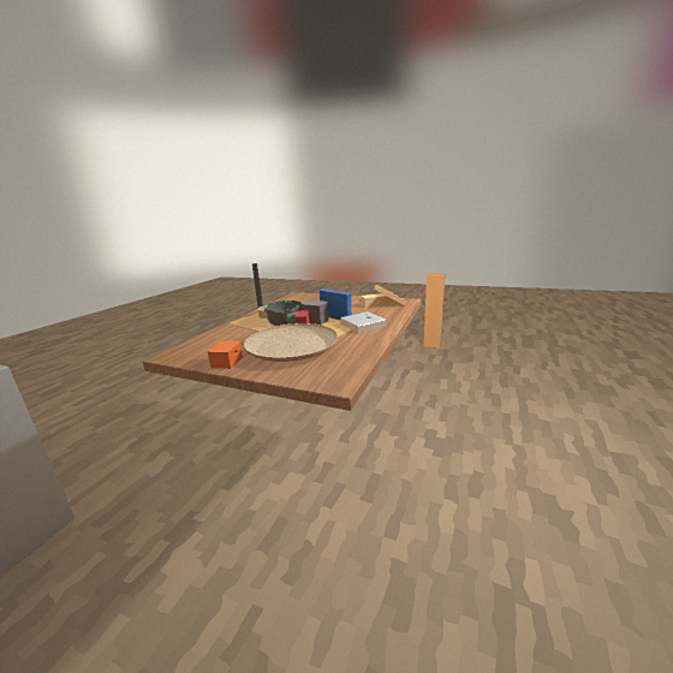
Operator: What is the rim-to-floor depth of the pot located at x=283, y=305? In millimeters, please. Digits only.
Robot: 50
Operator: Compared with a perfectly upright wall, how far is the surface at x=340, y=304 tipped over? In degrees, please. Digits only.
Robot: 0
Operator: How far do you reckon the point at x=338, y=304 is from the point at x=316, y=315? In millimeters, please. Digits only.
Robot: 82
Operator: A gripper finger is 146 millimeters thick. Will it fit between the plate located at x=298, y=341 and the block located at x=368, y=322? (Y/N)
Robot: N
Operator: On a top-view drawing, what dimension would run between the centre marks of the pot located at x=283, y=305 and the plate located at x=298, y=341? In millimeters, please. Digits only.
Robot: 244
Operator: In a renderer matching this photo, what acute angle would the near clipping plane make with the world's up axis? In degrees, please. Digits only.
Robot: 21
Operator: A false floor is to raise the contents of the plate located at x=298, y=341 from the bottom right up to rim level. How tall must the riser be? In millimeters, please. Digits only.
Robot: 23
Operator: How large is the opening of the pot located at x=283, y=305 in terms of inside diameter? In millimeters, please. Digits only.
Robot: 123
